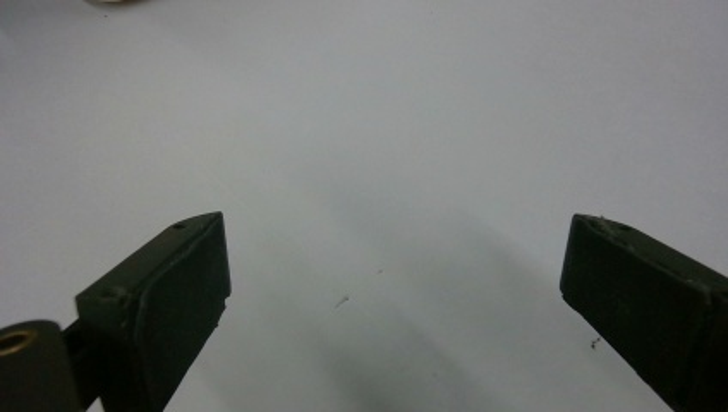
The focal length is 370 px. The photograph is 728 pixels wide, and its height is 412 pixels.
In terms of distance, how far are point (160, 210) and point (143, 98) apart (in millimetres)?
77

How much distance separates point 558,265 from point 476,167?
0.056 metres

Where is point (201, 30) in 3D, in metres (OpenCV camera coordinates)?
(-0.102, -0.111, 0.235)

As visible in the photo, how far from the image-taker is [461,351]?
13.4cm

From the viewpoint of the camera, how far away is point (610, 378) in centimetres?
12.9

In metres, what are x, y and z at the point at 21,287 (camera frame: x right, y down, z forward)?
(-0.135, 0.032, 0.146)

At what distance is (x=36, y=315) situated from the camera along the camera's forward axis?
141 mm

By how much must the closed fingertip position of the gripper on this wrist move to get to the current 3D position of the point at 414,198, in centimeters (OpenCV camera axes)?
(1.4, -1.0, 5.6)

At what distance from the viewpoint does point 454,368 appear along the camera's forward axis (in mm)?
131

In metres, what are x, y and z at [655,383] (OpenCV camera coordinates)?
(0.054, 0.033, 0.069)

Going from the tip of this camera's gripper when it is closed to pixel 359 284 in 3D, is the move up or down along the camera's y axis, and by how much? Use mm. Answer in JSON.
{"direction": "down", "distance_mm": 24}

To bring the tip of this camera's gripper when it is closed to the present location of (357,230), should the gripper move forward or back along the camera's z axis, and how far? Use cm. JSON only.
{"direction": "forward", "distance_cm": 4.7}

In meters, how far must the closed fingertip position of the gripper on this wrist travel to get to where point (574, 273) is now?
0.049

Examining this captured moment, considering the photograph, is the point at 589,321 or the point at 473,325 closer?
the point at 589,321

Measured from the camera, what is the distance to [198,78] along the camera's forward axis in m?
0.210

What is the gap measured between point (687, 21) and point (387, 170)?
230mm

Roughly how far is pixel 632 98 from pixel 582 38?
0.054 meters

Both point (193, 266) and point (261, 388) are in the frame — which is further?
point (261, 388)

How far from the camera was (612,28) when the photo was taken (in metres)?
0.235

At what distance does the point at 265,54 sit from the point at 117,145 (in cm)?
9.6

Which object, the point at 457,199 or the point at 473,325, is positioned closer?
the point at 473,325

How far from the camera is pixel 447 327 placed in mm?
138

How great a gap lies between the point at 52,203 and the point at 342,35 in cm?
17.7

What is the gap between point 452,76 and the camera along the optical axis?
21.1 cm

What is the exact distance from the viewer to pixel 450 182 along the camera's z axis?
173 millimetres

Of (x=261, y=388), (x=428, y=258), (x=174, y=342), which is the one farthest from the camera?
(x=428, y=258)

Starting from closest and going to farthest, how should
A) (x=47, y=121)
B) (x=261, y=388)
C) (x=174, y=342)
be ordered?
(x=174, y=342), (x=261, y=388), (x=47, y=121)
